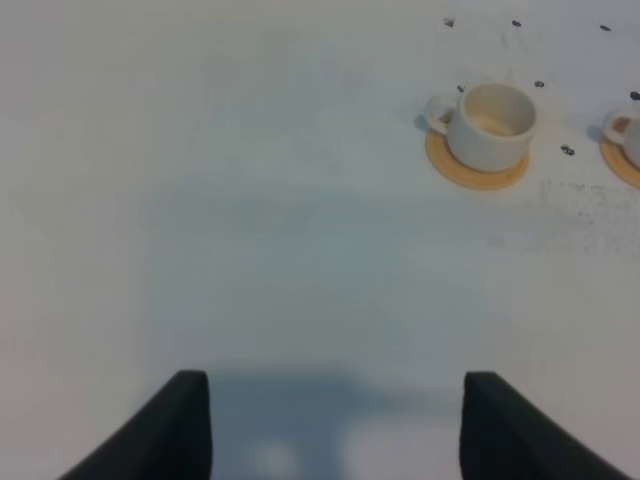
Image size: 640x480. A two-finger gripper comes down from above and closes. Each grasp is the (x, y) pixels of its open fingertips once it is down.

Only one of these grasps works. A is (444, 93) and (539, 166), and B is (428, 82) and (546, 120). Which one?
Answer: A

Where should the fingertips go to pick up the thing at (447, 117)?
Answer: [[456, 93], [510, 180]]

